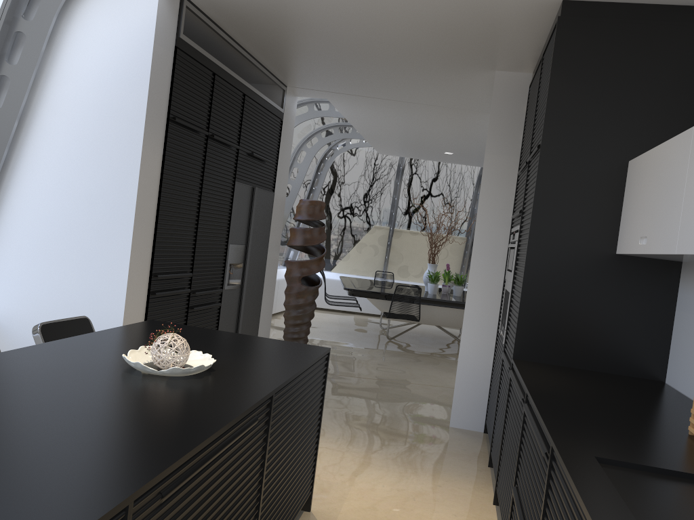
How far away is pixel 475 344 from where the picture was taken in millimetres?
4863

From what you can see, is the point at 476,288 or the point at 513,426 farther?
the point at 476,288

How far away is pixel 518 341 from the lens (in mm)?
3429

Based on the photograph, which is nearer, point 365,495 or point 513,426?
point 513,426

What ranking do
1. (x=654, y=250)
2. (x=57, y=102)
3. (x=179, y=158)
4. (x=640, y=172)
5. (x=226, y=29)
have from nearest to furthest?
(x=654, y=250)
(x=640, y=172)
(x=57, y=102)
(x=179, y=158)
(x=226, y=29)

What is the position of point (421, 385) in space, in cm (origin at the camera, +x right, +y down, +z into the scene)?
(78, 131, 626)

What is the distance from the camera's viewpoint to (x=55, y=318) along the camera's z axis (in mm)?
3898

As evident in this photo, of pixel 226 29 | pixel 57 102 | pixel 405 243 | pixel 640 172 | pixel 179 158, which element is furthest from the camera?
pixel 405 243

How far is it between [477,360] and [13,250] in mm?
3488

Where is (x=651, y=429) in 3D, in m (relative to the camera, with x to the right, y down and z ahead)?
(1.13, 0.63, 2.23)

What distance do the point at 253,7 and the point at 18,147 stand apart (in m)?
1.81

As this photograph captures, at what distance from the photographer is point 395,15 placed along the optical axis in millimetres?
3911

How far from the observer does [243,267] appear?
5.62 meters

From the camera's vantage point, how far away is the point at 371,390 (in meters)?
5.79

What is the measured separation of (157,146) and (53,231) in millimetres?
868

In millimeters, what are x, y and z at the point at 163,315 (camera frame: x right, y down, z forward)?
(-1310, 400, 4295)

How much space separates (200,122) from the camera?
4458 millimetres

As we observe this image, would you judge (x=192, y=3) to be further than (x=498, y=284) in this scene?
No

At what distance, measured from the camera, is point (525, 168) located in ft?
14.1

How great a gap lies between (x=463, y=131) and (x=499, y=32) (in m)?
3.42

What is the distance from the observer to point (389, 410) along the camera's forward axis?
516cm

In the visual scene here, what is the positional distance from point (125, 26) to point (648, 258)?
3411 mm

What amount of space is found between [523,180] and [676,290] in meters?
1.35
